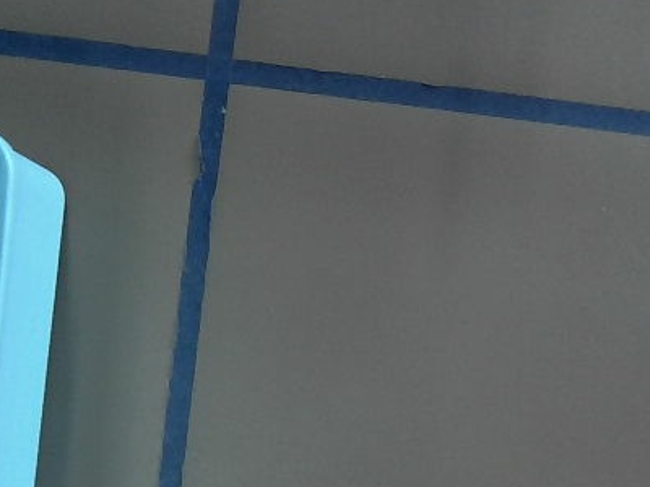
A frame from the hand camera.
Give the depth of the spot at pixel (x=52, y=305) relative to the camera. -> Roughly 0.308 meters from the viewpoint.
i need the depth for the spot at pixel (x=429, y=374) -> Approximately 0.334 meters.
please estimate depth for the spot at pixel (x=26, y=450) -> Roughly 0.281 meters.
